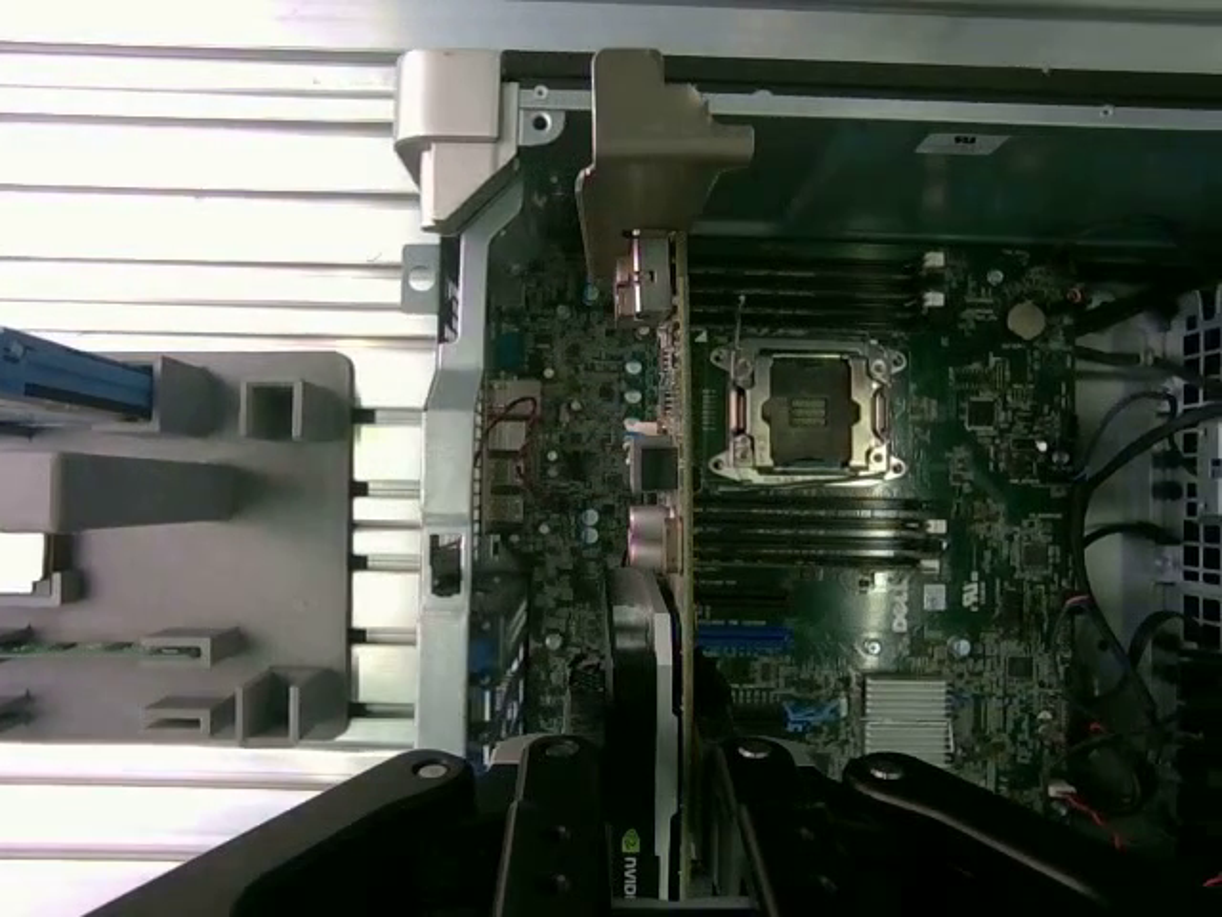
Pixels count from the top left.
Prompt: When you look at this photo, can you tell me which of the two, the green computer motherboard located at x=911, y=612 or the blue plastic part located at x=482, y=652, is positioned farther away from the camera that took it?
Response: The green computer motherboard

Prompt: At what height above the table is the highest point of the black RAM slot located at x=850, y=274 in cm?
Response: 2 centimeters

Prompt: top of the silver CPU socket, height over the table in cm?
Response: 2 centimeters

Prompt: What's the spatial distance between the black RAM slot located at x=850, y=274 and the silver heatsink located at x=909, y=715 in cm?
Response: 23 centimeters

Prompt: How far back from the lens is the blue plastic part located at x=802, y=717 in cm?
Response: 37 centimeters

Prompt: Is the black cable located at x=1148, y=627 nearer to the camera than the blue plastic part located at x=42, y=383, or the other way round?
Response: The blue plastic part

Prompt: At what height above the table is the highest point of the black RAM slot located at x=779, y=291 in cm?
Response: 2 centimeters

